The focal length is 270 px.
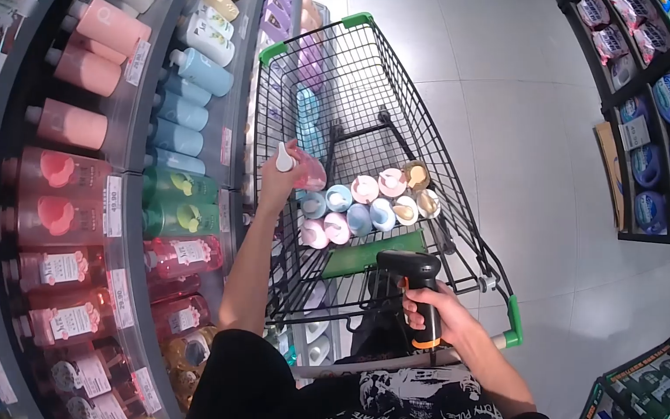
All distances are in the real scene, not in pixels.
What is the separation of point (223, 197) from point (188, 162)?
146mm

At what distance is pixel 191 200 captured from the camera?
57.4 cm

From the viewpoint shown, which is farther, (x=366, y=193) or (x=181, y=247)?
(x=366, y=193)

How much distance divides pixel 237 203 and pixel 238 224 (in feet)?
0.173

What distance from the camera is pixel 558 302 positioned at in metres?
0.984

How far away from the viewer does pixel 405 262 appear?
0.390 metres

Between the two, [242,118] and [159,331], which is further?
[242,118]

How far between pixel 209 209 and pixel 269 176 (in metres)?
0.246

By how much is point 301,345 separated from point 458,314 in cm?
80.4

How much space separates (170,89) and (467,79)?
1356mm

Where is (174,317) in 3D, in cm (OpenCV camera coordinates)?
(-40.0, 26.8, 54.2)

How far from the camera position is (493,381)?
28.5 centimetres

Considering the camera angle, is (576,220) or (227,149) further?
(576,220)

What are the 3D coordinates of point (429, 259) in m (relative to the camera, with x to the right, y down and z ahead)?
(0.138, 0.074, 0.373)

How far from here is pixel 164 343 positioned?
49.4cm

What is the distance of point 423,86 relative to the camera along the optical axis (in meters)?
1.326

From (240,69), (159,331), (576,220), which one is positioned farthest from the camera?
(576,220)

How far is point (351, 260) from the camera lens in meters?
0.683

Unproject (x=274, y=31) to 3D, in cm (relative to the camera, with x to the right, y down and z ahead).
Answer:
(-25.2, -70.1, 88.0)

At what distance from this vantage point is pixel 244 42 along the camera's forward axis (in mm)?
682

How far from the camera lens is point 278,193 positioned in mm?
465

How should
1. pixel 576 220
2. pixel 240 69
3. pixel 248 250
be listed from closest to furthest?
pixel 248 250 → pixel 240 69 → pixel 576 220

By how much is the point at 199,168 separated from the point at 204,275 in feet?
0.997
